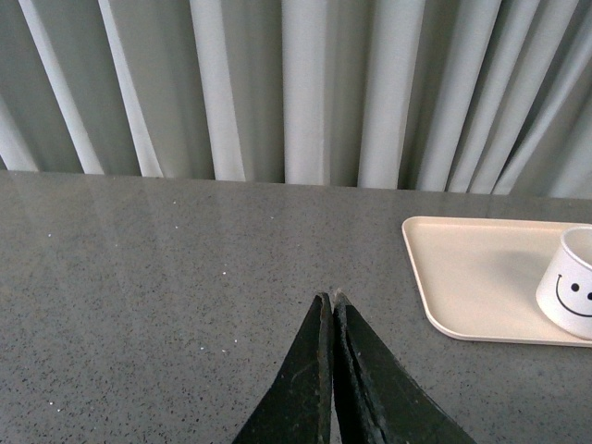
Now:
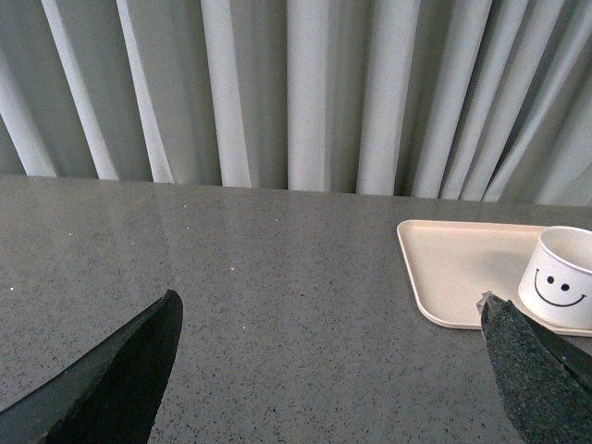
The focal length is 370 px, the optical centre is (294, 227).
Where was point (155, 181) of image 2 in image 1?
[143, 175]
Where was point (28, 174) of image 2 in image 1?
[8, 168]
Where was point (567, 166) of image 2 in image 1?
[584, 156]
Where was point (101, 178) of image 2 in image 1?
[86, 172]
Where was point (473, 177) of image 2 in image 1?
[482, 169]
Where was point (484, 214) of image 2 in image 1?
[494, 208]
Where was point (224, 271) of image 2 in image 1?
[215, 276]
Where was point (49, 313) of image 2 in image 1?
[21, 326]
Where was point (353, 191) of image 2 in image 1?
[355, 184]
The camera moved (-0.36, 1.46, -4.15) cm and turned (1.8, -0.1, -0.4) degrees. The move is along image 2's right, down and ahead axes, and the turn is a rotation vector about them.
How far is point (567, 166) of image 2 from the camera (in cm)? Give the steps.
Same point in image 1: (584, 156)
Lens distortion: small
Without the rotation = (584, 156) rotated by (-1.8, 0.1, 0.4) degrees = (584, 170)
Parallax in x = 584 - 567 = 17 px
Pixels from centre = 584 - 294 = 290 px
Depth = (focal length · move right - pixels from centre · move ahead) / parallax = (370 · (-0.36) - 290 · (-4.15)) / 17 = (-133.2 - (-1203.5)) / 17 = 1070.3 / 17 = 63.0 cm
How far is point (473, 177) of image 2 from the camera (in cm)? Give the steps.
Same point in image 1: (482, 169)
Lens distortion: small
Without the rotation = (482, 169) rotated by (-1.8, 0.1, 0.4) degrees = (482, 182)
Parallax in x = 482 - 473 = 9 px, too small to triangulate
Estimated depth ≈ 65.5 cm
